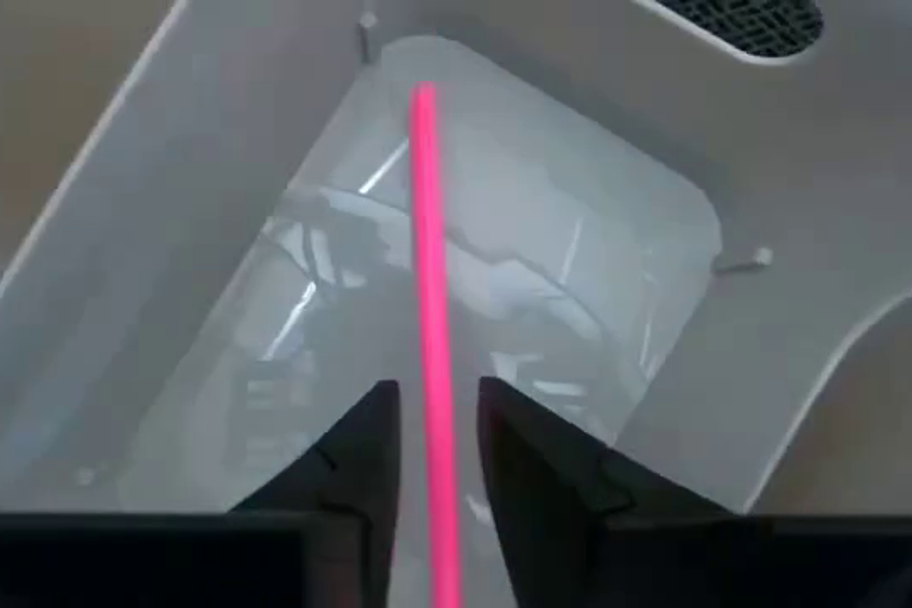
Question: Could you estimate how far the thin pink stick is from the fingertips of the gripper? Reply in plain English.
Answer: 5.6 cm, roughly.

